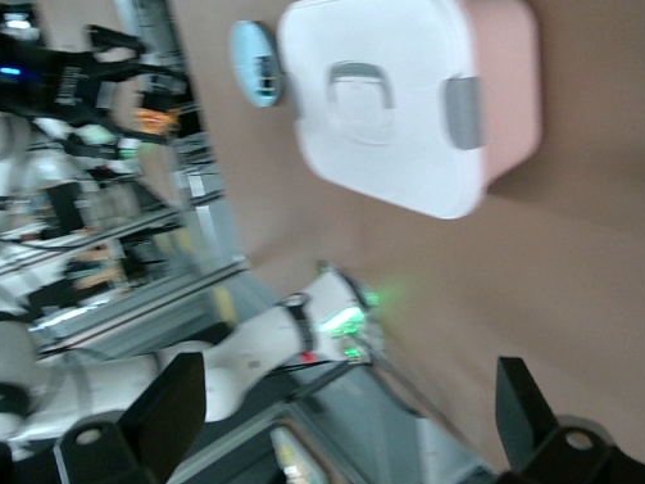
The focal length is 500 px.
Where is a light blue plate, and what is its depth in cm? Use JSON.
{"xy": [254, 59], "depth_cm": 107.4}
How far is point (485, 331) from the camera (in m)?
0.78
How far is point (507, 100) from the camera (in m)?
0.50
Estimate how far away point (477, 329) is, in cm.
79.0
